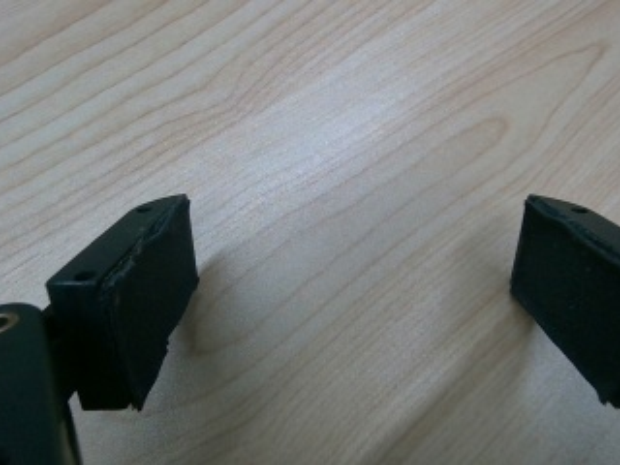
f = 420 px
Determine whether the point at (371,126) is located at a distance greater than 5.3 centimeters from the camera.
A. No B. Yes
B.
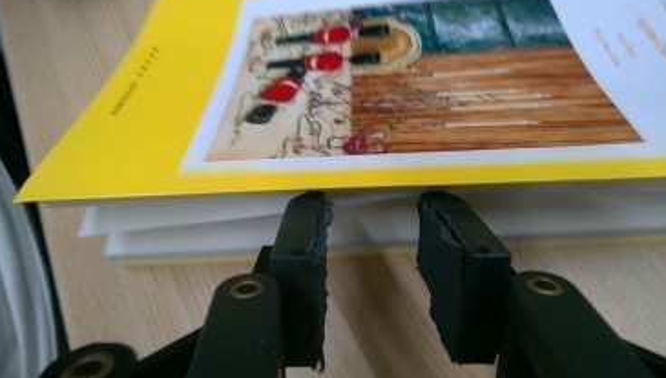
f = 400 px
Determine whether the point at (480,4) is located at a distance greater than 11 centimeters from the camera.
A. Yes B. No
A.
